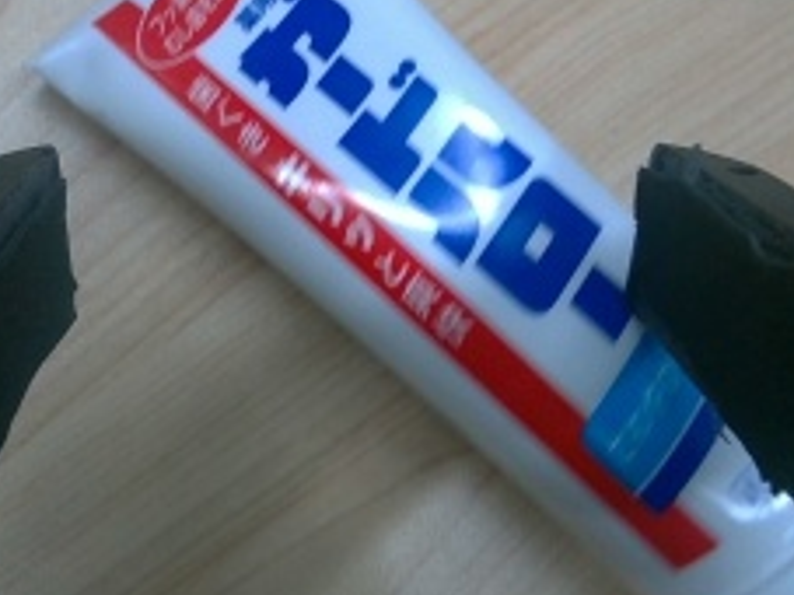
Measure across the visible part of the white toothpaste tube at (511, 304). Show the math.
Real size ≈ 3.9 cm
Edges: (420, 395), (615, 204)
Apparent size = √((615 - 420)² + (395 - 204)²) = 273 px
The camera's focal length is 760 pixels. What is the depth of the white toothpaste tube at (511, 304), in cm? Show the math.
Distance from the camera = focal length × real size / apparent size = 760 × 3.9 / 273 = 10.9 cm
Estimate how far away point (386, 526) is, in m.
0.124
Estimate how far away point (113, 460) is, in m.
0.121
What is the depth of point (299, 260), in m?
0.113
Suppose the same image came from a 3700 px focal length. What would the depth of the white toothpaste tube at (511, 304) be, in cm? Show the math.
Distance from the camera = focal length × real size / apparent size = 3700 × 3.9 / 273 = 52.9 cm
